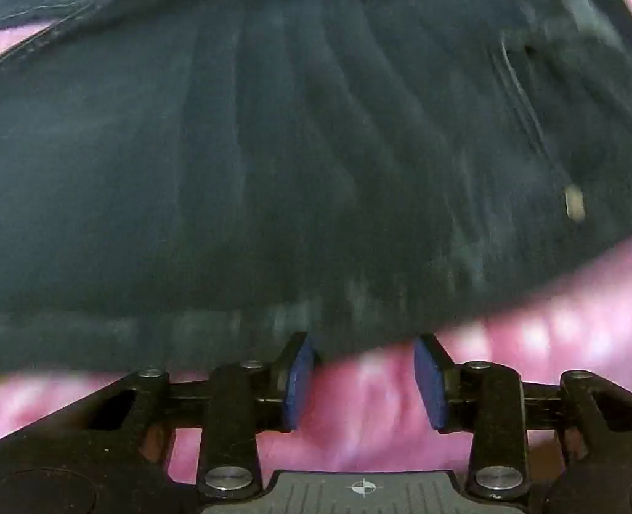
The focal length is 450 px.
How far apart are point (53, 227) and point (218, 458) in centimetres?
20.1

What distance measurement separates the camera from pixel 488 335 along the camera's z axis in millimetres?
182

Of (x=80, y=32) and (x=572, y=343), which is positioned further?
(x=80, y=32)

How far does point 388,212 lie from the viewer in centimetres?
19.5

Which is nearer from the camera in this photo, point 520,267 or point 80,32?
point 520,267

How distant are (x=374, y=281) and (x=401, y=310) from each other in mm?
17

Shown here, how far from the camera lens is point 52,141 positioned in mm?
233

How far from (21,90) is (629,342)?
40.0 centimetres

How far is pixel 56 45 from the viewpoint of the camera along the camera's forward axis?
0.267m

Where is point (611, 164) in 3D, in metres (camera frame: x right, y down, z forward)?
(0.152, -0.047, 0.196)

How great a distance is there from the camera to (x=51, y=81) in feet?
0.828

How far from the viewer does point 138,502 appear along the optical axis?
0.171 feet

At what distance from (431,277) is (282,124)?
0.099 meters

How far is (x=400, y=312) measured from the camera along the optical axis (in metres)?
0.183

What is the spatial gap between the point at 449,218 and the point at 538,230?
4.2cm

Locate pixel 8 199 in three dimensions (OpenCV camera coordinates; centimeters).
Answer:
(-18.4, -3.1, 22.5)

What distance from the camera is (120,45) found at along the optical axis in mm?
254

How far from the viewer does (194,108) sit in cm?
22.3

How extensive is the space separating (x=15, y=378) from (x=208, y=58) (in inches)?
7.98

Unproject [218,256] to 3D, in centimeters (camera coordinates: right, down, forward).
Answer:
(-4.2, 0.0, 19.7)
